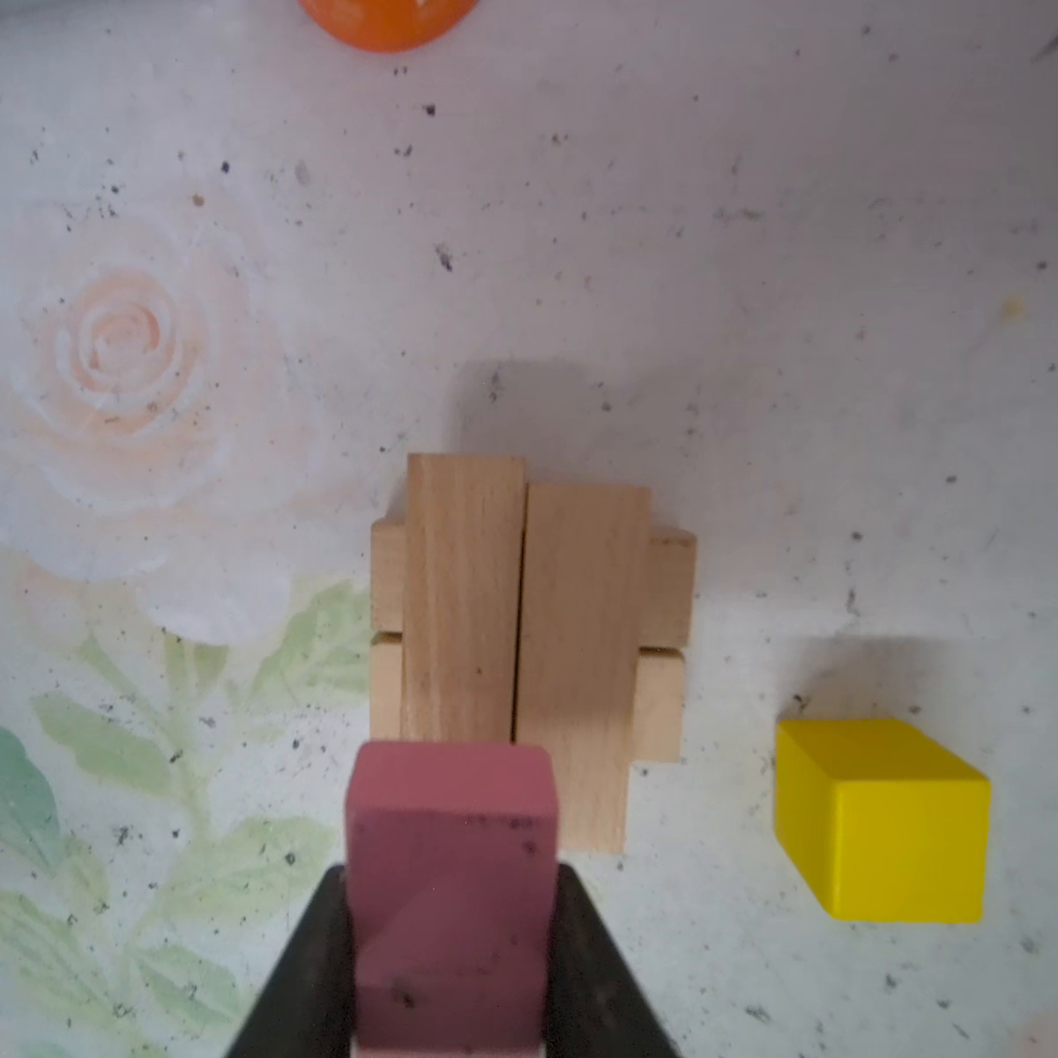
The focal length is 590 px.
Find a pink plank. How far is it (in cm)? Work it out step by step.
Pixel: (449, 816)
Edge pixels: (346, 899), (555, 899)
Apparent span = 555 − 346 = 209 px
True span ≈ 2.8 cm
Distance = focal length × true span / apparent span = 590 × 2.8 / 209 = 7.9 cm
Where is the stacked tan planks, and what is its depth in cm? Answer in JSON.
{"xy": [525, 622], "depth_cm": 12.5}
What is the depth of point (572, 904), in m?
0.082
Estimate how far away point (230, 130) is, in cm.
14.4
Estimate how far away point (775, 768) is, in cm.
15.2
